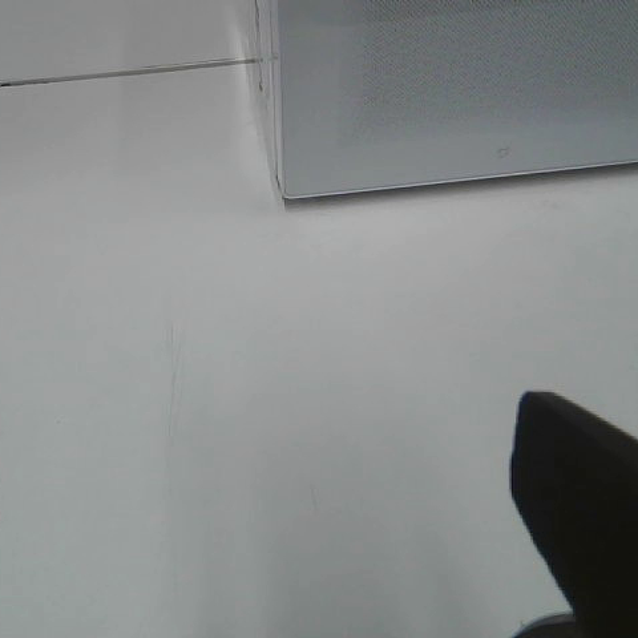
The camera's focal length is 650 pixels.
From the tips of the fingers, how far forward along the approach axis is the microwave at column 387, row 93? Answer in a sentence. The forward offset of the microwave from the gripper's fingertips along the approach axis is 357 mm.
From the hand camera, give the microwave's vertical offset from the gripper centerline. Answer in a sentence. In the tool frame, the up-or-down offset from the tool line to the microwave is 39 mm up.
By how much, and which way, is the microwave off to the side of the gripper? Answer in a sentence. Taken left-right from the claw, the microwave is located 95 mm right.
